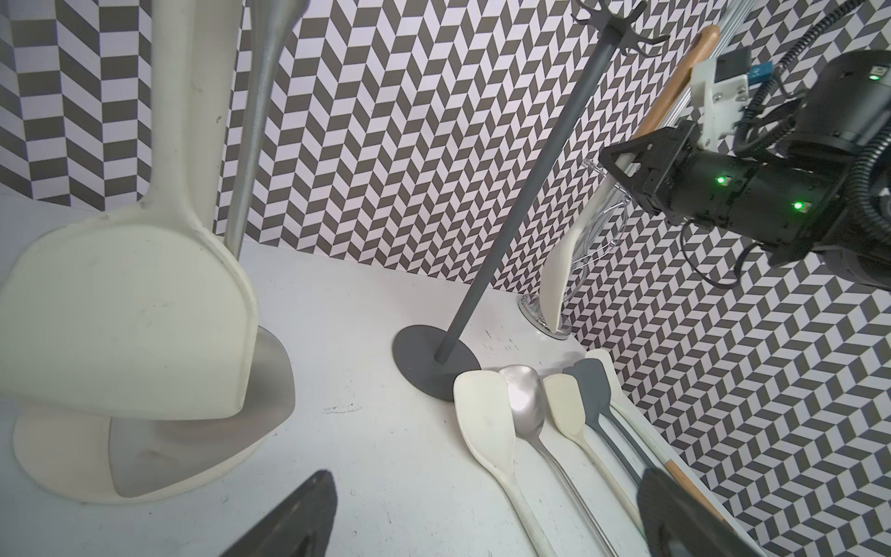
**Question:** need to line the fingers up with the spatula seen at (481,387), which way, left or right?
(A) right
(B) left
**Answer:** A

**Question:** sideways move needed to align with the handle seen at (536,443)?
(A) right by 86 millimetres
(B) left by 86 millimetres
**Answer:** A

**Question:** How far does the camera sit from the handle seen at (536,443)?
(A) 425 millimetres
(B) 276 millimetres
(C) 654 millimetres
(D) 179 millimetres
**Answer:** A

